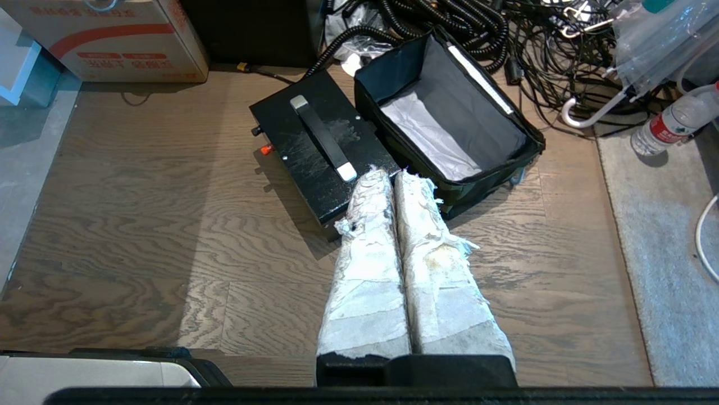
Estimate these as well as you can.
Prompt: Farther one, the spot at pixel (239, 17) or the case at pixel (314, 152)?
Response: The spot at pixel (239, 17)

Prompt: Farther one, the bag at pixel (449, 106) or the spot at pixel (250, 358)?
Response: The bag at pixel (449, 106)

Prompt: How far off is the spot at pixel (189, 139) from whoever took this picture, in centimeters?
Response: 80.8 centimeters

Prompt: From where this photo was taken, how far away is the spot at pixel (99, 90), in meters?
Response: 0.861 meters

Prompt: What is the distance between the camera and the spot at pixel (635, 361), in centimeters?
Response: 65.1 centimeters

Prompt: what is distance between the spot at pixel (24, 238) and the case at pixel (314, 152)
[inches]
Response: 24.9 inches

